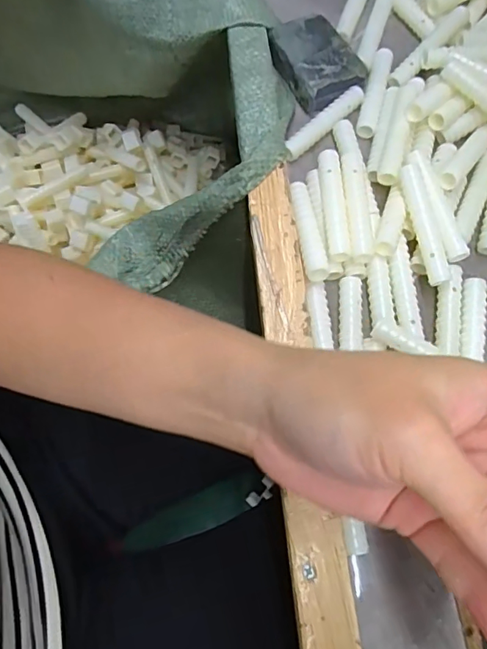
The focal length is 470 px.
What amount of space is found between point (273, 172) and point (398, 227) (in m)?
0.090

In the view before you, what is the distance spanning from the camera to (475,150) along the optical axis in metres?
0.329

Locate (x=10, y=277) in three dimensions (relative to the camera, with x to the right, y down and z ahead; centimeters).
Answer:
(-12.3, -2.5, 25.0)

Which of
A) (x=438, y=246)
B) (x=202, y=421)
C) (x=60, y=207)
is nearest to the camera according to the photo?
(x=202, y=421)

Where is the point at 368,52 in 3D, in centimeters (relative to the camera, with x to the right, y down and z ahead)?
(9.9, -21.4, 36.4)

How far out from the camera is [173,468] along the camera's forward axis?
1.440ft

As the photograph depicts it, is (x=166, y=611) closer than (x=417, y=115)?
No

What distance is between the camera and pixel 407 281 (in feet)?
0.996

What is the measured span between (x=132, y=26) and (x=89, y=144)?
0.695 ft

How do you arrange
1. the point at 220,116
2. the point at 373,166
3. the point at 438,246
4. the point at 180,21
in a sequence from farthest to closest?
the point at 220,116 → the point at 180,21 → the point at 373,166 → the point at 438,246

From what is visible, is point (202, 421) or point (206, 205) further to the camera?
point (206, 205)

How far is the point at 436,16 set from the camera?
1.224ft

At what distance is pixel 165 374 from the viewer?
205mm

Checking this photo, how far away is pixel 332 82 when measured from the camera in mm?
341

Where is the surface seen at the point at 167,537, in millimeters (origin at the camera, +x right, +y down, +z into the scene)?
(-70, 196, 440)

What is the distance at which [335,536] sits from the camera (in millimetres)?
244

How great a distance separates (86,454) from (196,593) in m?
0.155

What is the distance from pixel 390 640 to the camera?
0.247m

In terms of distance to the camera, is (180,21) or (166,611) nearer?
(180,21)

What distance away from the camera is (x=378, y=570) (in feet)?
0.849

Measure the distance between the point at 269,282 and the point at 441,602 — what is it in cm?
19.8

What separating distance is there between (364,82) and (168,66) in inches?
6.95

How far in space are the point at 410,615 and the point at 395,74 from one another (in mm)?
361
